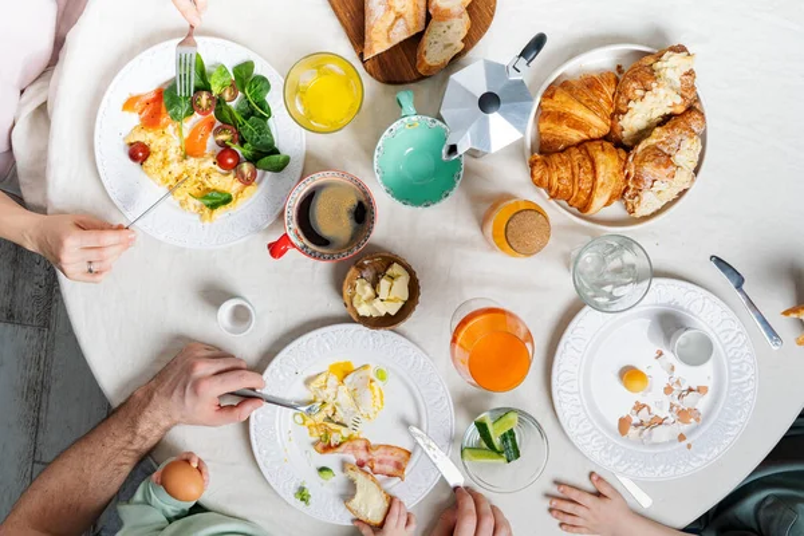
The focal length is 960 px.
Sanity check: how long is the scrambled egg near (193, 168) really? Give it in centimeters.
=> 16.1
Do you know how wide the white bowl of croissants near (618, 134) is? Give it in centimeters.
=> 21.5
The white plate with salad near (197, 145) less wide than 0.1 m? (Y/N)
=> N.
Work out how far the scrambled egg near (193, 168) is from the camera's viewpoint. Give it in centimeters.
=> 118.4
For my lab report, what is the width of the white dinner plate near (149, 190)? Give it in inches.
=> 10.1
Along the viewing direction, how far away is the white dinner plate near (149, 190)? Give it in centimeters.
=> 118.0
